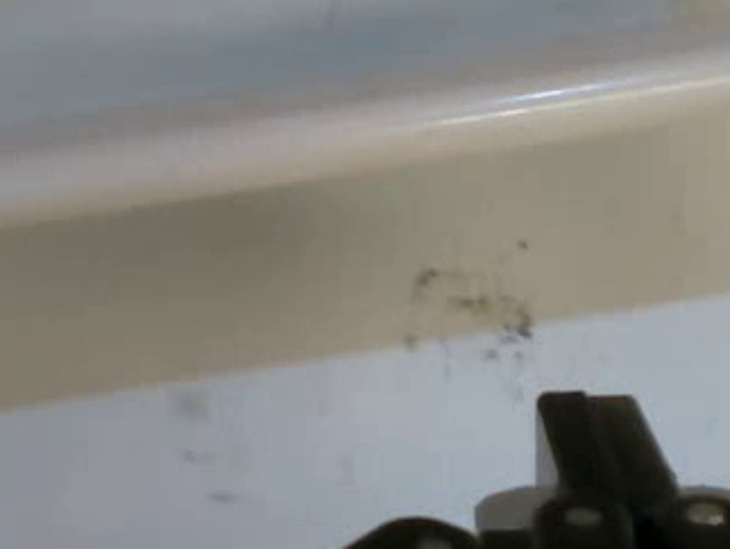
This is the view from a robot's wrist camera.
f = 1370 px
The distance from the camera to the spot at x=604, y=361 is 36.8 centimeters.
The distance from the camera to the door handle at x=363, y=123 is 27.5 centimeters.
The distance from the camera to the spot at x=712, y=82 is 27.0 centimeters.
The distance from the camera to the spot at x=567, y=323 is 37.1 centimeters.
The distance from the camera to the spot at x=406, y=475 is 35.9 centimeters.
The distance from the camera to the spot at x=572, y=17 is 40.2 centimeters.
